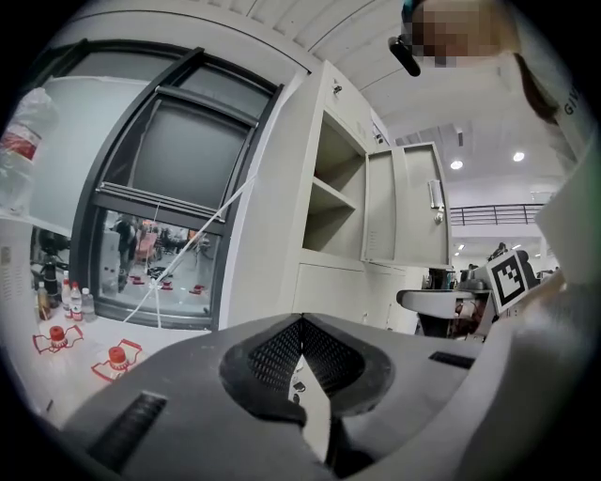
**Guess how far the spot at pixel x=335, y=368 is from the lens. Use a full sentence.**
Measured from the camera, the spot at pixel x=335, y=368 is 6.1 centimeters away.

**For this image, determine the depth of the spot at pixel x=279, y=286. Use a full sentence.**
Measured from the camera, the spot at pixel x=279, y=286 is 25.8 centimeters away.

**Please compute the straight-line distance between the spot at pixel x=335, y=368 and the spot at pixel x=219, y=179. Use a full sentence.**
The spot at pixel x=219, y=179 lies at a distance from the spot at pixel x=335, y=368 of about 112.0 centimeters.

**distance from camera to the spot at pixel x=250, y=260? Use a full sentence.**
The spot at pixel x=250, y=260 lies at roughly 42.1 centimeters from the camera.

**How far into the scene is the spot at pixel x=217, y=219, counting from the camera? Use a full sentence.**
Relative to the camera, the spot at pixel x=217, y=219 sits at a depth of 77.7 centimeters.

